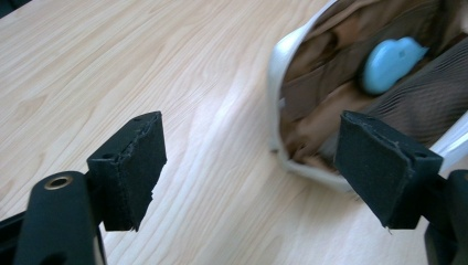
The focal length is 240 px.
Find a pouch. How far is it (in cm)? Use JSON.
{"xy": [320, 54], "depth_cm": 17.9}
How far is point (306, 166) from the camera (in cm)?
16.6
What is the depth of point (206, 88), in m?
0.27
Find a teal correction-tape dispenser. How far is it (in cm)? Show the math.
Position in the image: (395, 55)
Endpoints: (364, 89), (412, 37)
Apparent size = √((412 - 364)² + (89 - 37)²) = 71 px
Actual size ≈ 7.1 cm
Depth = focal length · actual size / apparent size = 240 · 7.1 / 71 = 24.0 cm
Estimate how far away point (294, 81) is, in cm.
18.1
